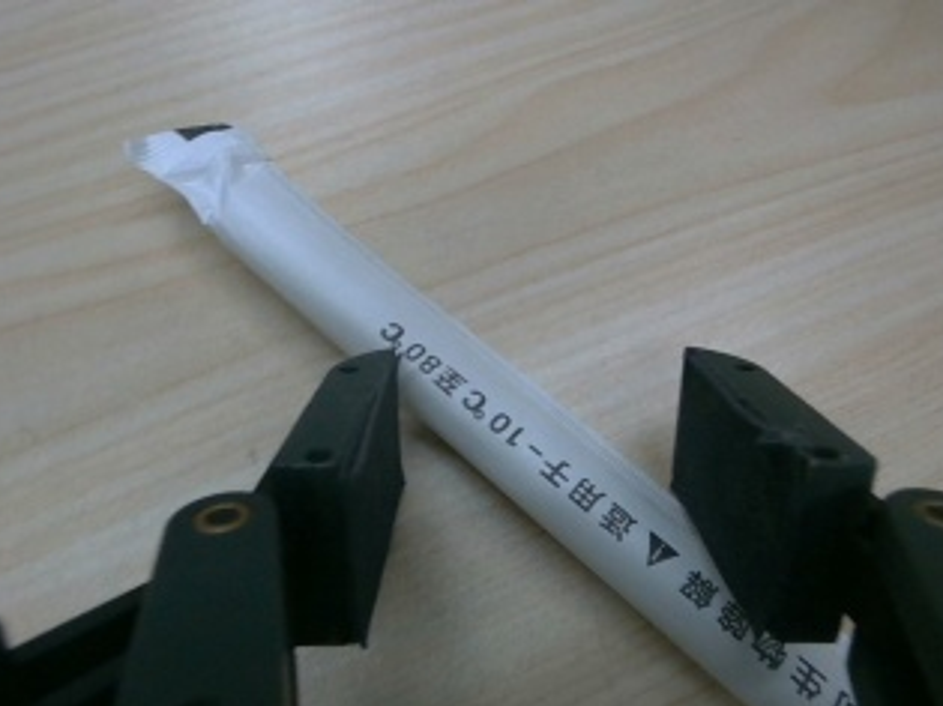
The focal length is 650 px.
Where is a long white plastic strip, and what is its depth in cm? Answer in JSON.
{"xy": [615, 519], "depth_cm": 8.7}
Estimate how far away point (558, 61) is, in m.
0.15
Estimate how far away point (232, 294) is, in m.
0.13
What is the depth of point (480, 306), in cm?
12.5
